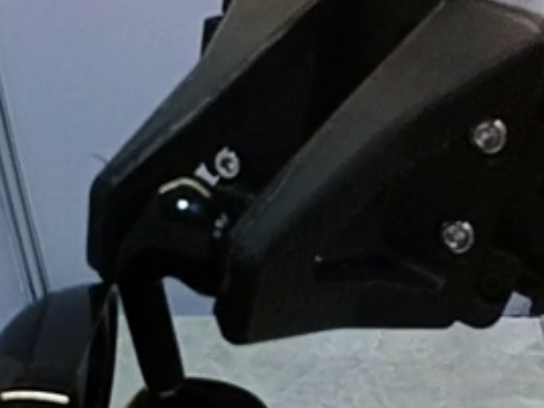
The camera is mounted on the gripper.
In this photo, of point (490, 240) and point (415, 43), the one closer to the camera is point (415, 43).
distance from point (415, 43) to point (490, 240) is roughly 49 mm
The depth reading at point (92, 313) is 95 mm.
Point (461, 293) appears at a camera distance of 138 mm.
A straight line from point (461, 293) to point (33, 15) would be 876 mm long.
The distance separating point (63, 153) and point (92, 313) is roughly 906 mm.
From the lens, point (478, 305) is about 144 mm away.
